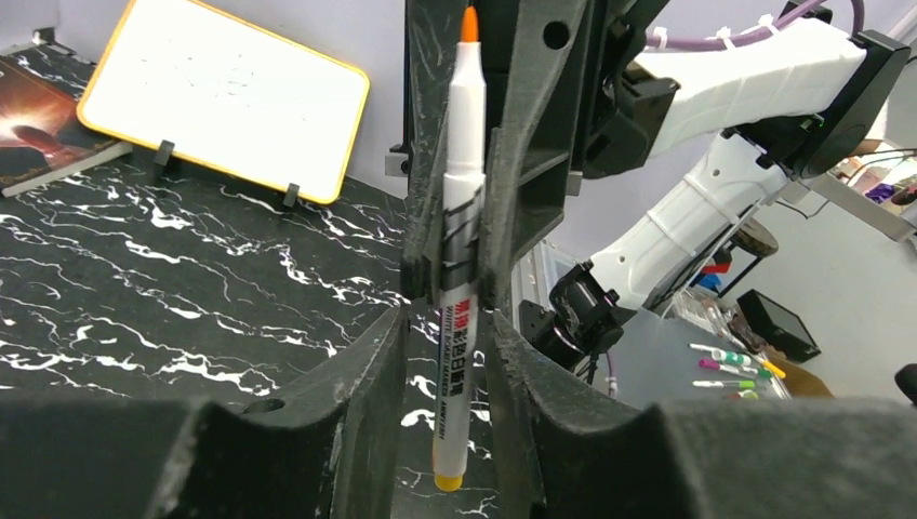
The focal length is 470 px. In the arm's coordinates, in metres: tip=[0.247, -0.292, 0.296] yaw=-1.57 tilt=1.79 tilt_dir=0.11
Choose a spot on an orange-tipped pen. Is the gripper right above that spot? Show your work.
Orange-tipped pen: pixel (469, 37)
Where the gripper would land: (443, 322)
Error right in the picture ≈ -0.028 m (measured in the arm's xy plane; from this camera angle, the point appears right of the landing spot)
Error up in the picture ≈ 0.021 m
Picture right, in the arm's axes = (cos(yaw), sin(yaw)) = (cos(-1.57), sin(-1.57)) = (0.001, -1.000)
Picture up, in the arm's axes = (-sin(yaw), cos(yaw)) = (1.000, 0.001)
Move = error right × picture right + error up × picture up = -0.028 × (0.001, -1.000) + 0.021 × (1.000, 0.001) = (0.021, 0.028) m
New position = tip + move = (0.247, -0.292) + (0.021, 0.028) = (0.268, -0.264) m
Length of the move = √(0.021² + 0.028²) = 0.035 m
Lined up (within 0.02 m)? 0.035 ≥ 0.02, so no
